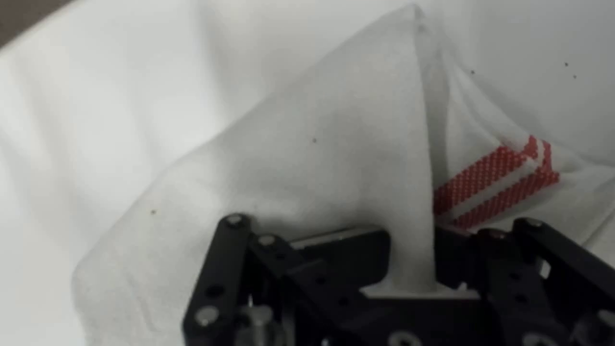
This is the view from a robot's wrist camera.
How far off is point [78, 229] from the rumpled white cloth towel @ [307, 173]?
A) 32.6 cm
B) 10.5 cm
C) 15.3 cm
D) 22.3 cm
B
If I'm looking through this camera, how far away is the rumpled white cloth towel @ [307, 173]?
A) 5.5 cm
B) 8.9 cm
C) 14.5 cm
C
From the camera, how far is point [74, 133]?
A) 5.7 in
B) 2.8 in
A
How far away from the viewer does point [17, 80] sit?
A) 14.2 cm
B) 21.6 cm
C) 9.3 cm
A
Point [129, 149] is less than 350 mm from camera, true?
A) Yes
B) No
A
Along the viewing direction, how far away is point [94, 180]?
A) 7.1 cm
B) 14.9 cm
B
